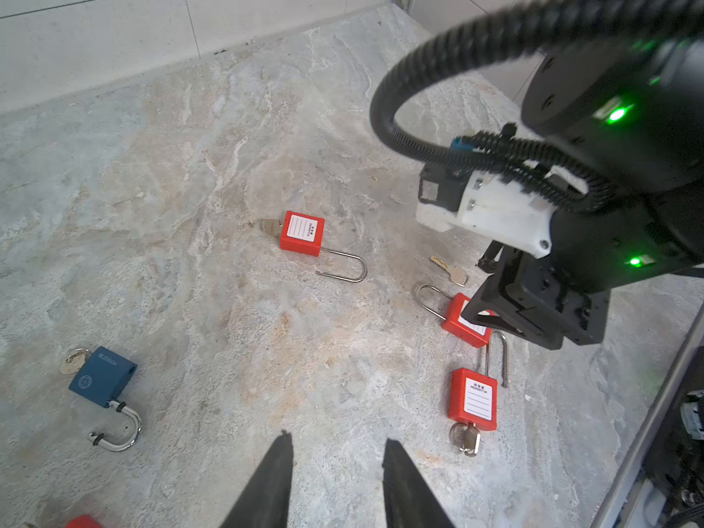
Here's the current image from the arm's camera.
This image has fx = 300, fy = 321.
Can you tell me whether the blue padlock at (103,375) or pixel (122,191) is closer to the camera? The blue padlock at (103,375)
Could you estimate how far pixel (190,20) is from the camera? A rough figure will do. About 445 millimeters
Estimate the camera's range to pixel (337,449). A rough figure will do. About 260 millimeters
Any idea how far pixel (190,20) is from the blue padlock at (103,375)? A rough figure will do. About 476 millimeters
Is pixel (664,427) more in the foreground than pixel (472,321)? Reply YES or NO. NO
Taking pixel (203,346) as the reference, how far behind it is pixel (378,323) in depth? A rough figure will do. About 47 millimeters
